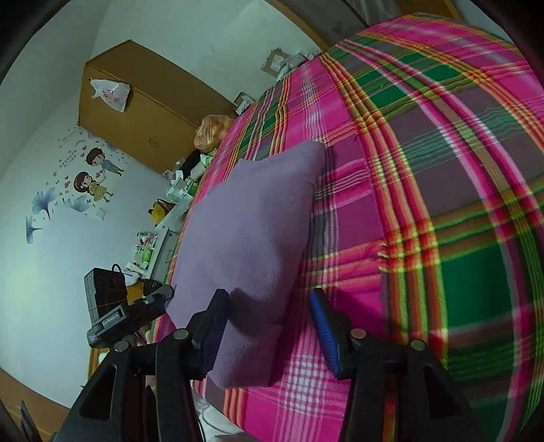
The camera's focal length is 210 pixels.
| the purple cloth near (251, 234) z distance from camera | 0.14 meters |
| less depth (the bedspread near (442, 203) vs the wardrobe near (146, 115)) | The bedspread |
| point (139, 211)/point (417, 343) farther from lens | Point (139, 211) |
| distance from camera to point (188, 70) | 1.30 meters |
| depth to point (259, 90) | 1.48 meters |
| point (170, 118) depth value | 1.23 meters |
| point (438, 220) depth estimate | 0.09 meters |
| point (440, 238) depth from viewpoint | 0.08 meters |
